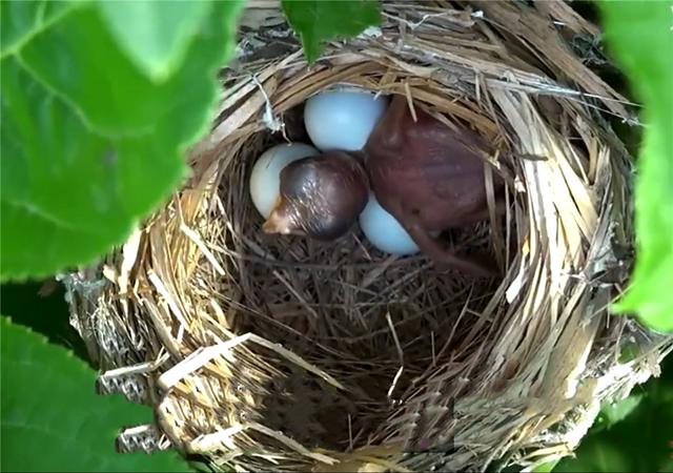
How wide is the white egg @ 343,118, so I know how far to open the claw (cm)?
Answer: 1.5 centimeters.
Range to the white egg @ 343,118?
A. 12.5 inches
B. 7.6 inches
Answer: A.
